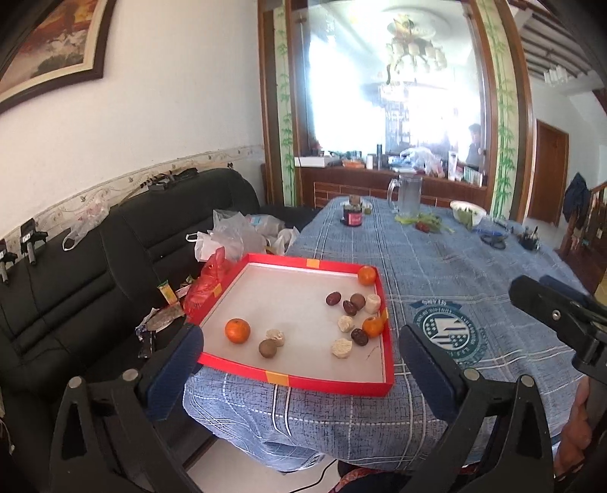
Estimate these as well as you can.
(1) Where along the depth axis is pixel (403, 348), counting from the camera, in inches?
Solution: 4.0
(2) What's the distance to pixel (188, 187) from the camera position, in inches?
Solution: 44.0
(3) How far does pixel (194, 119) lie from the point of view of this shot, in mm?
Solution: 1197
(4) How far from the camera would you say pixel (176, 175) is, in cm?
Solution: 116.8
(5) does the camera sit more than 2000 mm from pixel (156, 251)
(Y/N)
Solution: N
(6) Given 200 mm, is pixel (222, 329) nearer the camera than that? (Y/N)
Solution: N
